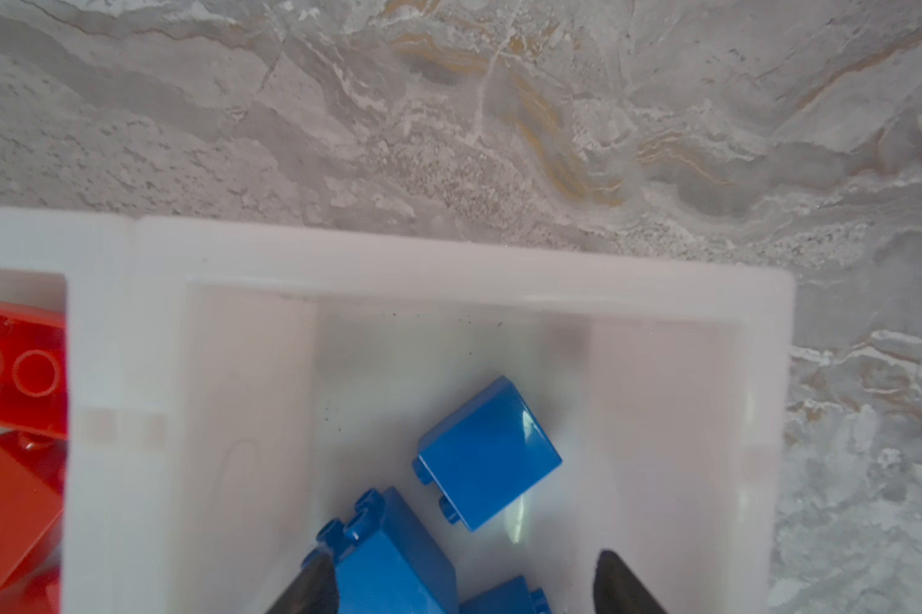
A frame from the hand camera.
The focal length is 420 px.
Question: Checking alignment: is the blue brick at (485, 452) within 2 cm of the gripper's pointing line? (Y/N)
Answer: Y

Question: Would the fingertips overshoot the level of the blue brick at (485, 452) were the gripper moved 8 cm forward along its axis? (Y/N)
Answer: Y

